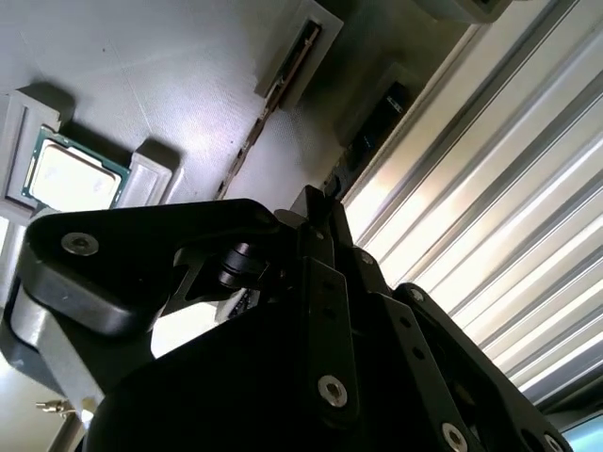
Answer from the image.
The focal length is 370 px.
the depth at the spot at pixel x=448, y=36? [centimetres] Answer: Roughly 14.4 cm
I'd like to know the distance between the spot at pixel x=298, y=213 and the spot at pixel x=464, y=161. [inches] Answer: Roughly 3.5 in
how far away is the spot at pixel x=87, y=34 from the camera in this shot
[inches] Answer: Roughly 5.5 in
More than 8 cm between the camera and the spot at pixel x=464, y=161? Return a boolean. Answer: True
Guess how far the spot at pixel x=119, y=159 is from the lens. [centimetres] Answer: Roughly 16.6 cm
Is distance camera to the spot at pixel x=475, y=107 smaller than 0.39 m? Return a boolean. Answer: True
